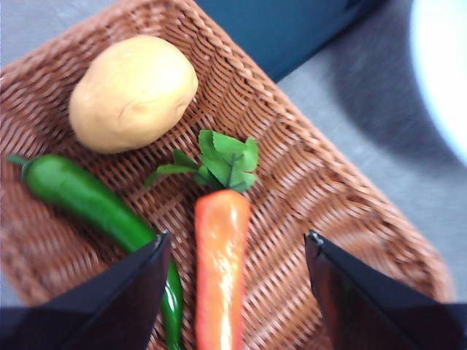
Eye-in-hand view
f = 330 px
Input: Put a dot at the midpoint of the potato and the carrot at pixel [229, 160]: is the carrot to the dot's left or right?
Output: right
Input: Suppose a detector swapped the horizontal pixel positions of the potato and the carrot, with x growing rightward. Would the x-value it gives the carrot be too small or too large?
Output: too small
